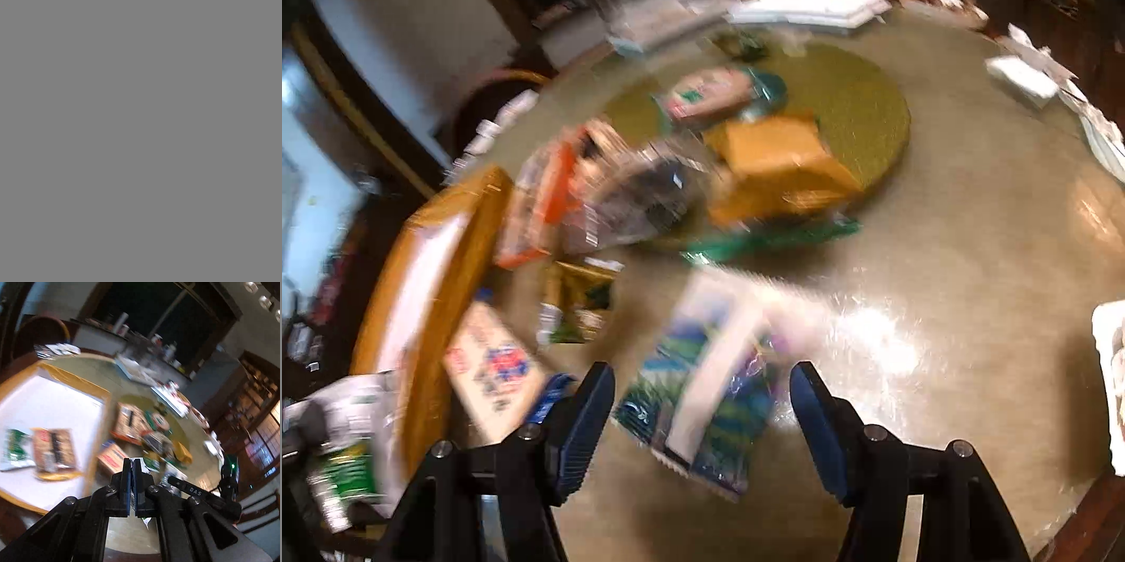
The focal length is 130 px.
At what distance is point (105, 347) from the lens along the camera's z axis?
139.1 centimetres

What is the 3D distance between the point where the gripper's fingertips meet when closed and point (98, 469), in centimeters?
11.6

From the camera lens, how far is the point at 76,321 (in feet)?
3.369

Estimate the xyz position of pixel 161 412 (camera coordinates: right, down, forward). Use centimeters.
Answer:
(9.2, -4.0, 57.8)

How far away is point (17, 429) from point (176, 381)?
2.086 meters

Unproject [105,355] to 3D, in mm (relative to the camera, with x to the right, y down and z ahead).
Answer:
(-234, -469, 828)

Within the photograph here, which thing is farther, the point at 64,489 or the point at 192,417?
the point at 192,417

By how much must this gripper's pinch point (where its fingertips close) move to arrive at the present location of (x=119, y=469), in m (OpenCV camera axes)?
(-0.026, 0.041, 0.089)

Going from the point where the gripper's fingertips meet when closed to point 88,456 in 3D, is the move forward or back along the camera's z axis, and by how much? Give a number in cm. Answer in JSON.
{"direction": "forward", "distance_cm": 8.9}

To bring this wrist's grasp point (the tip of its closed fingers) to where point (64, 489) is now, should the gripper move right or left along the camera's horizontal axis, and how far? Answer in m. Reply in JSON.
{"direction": "left", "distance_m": 0.099}

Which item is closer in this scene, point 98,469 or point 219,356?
point 98,469

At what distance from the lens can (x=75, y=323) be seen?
103.6 centimetres

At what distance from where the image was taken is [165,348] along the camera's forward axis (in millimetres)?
1622

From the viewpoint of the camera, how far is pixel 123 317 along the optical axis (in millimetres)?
1191

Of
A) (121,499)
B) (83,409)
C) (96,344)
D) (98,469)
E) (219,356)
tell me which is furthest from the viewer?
(219,356)

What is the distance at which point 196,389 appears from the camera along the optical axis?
1.825m

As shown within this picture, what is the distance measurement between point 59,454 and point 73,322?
155.6 cm

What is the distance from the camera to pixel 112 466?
0.213 m

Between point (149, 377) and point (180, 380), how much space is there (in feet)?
4.719

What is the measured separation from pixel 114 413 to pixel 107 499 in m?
0.353

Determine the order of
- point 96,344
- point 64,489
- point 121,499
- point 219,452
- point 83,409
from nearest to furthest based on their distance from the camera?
1. point 121,499
2. point 64,489
3. point 83,409
4. point 219,452
5. point 96,344

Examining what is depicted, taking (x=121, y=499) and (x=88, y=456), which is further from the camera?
(x=88, y=456)

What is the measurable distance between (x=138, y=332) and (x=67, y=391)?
5.004 ft

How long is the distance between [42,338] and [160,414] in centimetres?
155.7

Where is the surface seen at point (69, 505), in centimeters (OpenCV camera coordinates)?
(-4.0, 4.7, 5.6)

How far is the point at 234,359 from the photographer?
1.304 m

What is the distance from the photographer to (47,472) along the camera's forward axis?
142mm
